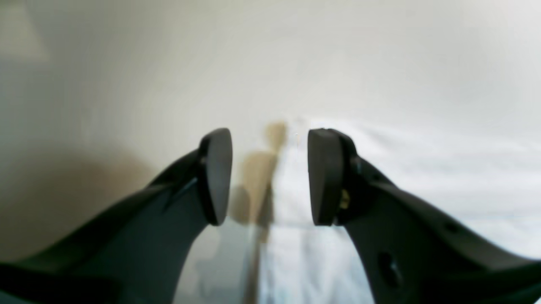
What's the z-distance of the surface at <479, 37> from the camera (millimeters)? 234 mm.
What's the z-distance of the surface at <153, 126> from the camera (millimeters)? 215 mm.
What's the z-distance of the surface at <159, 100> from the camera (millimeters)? 218 mm.
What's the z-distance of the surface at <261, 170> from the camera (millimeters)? 211 mm.
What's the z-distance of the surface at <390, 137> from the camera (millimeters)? 217 mm.
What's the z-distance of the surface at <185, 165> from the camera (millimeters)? 87 mm.
